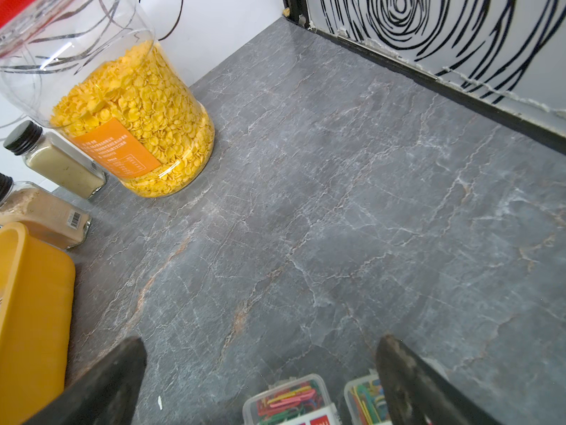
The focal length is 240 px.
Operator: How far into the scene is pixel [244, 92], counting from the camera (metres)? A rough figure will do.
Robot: 0.33 metres
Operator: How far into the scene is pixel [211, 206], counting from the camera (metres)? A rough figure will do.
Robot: 0.25 metres
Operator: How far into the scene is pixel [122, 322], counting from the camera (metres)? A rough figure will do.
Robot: 0.22 metres
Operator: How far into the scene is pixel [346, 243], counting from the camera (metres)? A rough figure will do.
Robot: 0.20 metres
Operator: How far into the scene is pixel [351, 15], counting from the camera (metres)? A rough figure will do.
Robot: 0.36 metres
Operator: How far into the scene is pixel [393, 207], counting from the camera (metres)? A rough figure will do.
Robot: 0.20 metres
